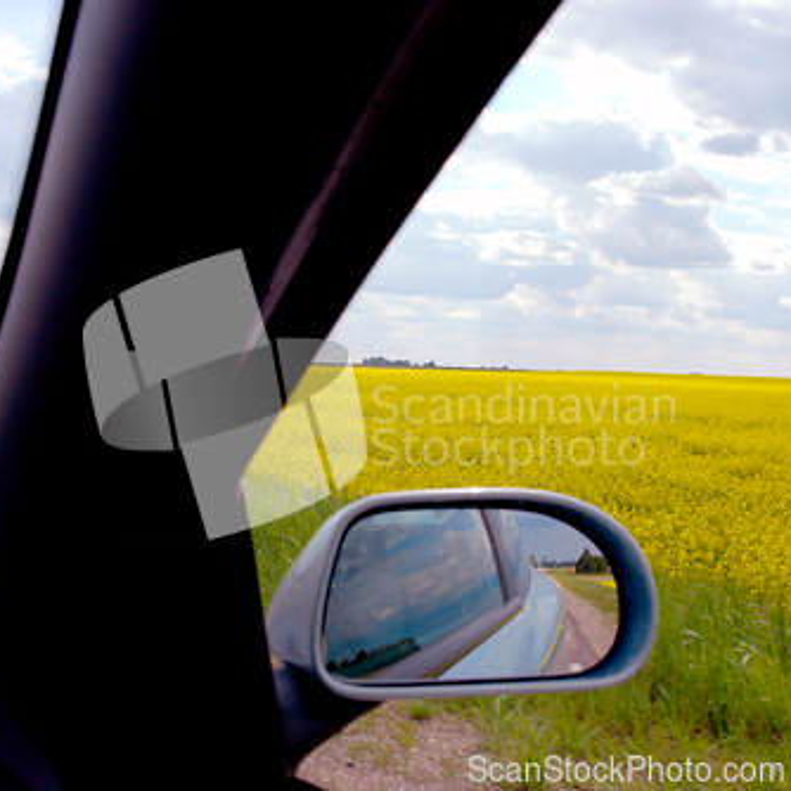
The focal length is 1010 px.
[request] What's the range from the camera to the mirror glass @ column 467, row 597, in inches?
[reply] About 25.0 in
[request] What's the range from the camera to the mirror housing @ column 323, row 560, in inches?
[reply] About 21.6 in
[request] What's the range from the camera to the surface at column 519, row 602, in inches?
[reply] About 25.9 in
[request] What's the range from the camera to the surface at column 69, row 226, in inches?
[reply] About 19.5 in
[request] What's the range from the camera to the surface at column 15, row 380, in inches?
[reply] About 20.8 in
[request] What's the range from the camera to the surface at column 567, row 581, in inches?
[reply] About 26.2 in
